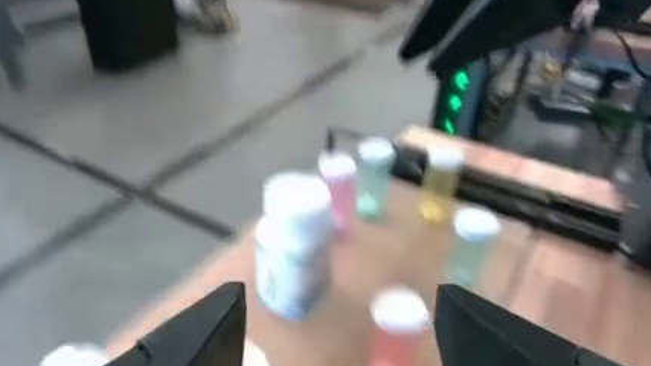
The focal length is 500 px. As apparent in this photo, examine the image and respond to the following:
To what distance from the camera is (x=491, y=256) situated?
38.4cm

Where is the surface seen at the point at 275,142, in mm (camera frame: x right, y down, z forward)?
(-259, -202, 2529)

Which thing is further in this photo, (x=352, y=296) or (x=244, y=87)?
(x=244, y=87)

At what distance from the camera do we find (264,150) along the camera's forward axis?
96.98 inches

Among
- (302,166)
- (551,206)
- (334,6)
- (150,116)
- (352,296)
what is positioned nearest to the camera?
(352,296)

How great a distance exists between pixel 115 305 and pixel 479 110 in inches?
55.57

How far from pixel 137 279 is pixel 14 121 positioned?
152.3cm

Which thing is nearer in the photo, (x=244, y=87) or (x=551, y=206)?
(x=551, y=206)

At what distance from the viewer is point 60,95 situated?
9.394 ft

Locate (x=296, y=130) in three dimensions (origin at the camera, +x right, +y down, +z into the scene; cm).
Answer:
(-15.7, -27.6, 265.2)

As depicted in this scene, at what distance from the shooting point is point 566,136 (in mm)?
2420

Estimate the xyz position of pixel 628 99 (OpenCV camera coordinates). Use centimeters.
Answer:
(153.6, -41.7, 259.0)

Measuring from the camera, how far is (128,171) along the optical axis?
2.242m

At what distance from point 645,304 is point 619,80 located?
2513 millimetres

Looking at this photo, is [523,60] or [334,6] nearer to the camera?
[523,60]

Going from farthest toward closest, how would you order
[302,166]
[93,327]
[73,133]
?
[73,133] > [302,166] > [93,327]

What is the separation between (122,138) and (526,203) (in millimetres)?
2251

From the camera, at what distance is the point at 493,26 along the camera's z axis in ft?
1.057

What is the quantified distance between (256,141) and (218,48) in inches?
55.79

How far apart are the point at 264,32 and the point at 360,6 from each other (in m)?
1.134

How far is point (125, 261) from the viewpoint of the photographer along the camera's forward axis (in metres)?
1.736

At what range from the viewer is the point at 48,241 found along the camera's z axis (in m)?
1.804

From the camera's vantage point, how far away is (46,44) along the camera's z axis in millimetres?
3501
